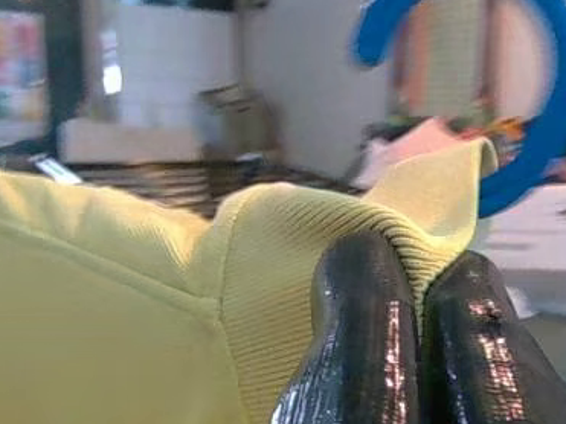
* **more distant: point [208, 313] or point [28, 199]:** Point [28, 199]
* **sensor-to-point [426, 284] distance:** 8.5 cm
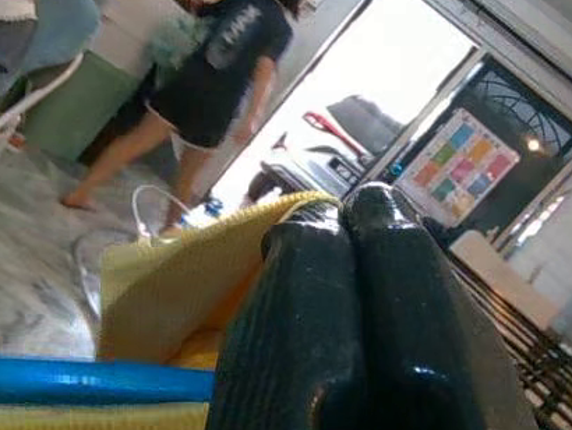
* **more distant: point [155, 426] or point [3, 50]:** Point [3, 50]
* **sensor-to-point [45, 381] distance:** 9.8 cm
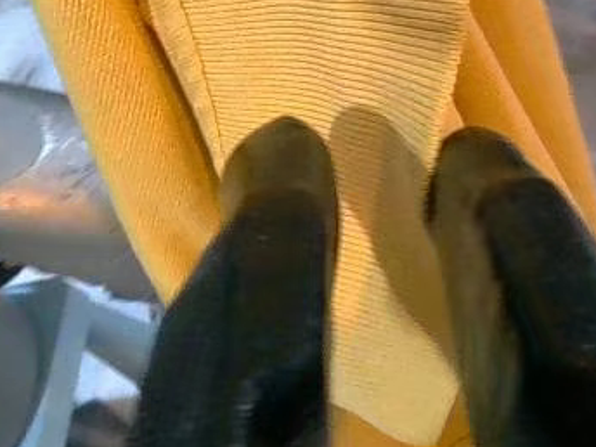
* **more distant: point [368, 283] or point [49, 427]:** Point [49, 427]
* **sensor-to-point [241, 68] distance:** 11.5 cm
